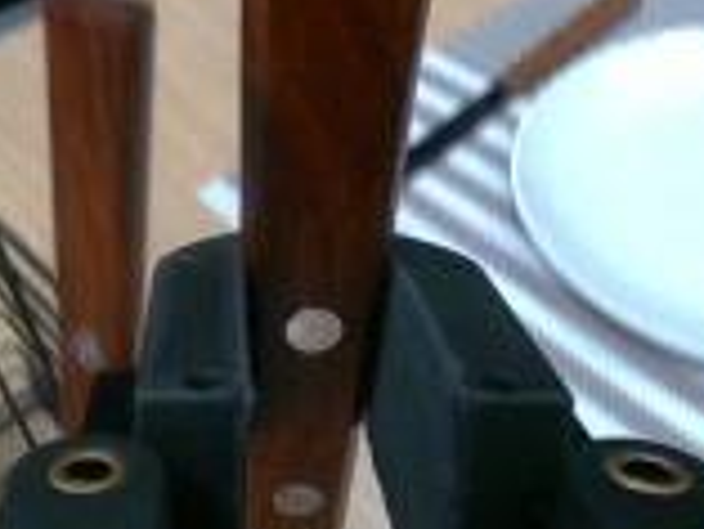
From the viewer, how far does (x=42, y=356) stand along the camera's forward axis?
14.74 inches

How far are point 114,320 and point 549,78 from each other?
36.2 cm

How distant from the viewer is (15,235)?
42.5cm

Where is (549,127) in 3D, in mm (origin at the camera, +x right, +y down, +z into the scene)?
(83, -59, 437)

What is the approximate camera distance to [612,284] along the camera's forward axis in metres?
0.374

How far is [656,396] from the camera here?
13.90 inches

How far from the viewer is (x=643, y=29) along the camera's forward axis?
1.665 feet

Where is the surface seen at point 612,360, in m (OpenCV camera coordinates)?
(0.091, 0.035, 0.365)

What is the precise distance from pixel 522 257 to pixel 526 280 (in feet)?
0.039

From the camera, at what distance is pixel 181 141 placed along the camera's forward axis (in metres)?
0.465

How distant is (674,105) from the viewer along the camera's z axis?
1.497 ft

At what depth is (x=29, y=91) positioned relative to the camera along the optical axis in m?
0.500

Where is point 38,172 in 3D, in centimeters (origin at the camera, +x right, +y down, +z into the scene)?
(-15.1, -4.4, 45.4)

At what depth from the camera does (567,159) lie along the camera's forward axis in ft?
1.406
